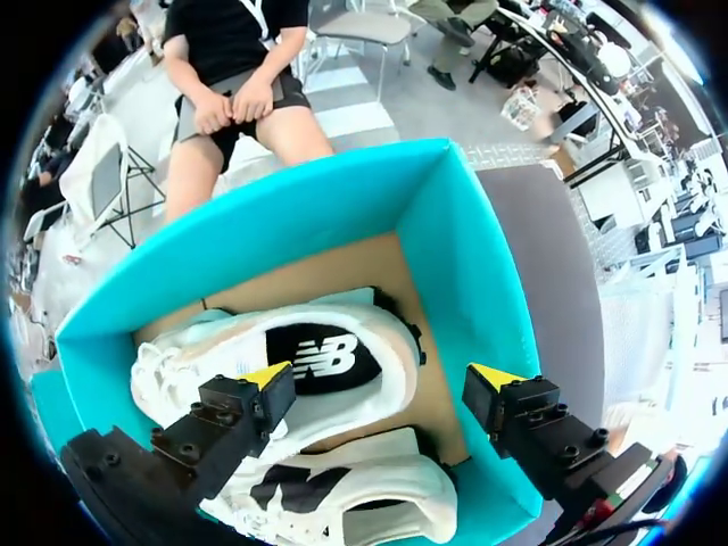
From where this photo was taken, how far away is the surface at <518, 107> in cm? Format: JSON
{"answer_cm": 113.2}

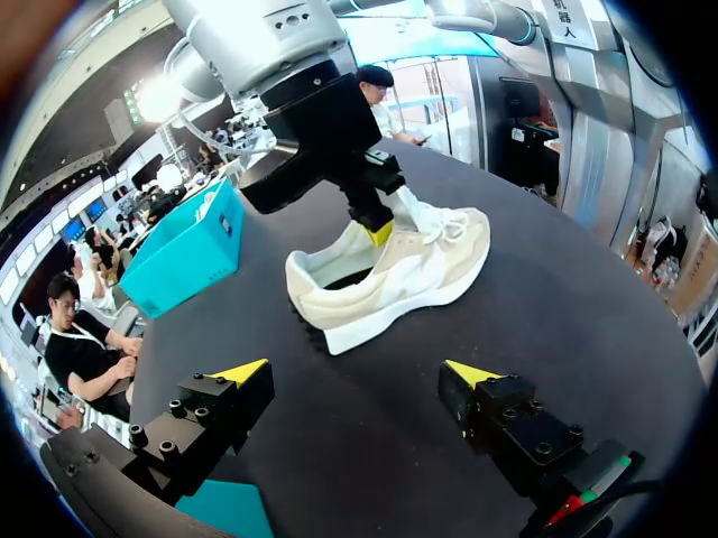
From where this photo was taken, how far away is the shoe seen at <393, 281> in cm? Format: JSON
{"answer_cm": 23.1}

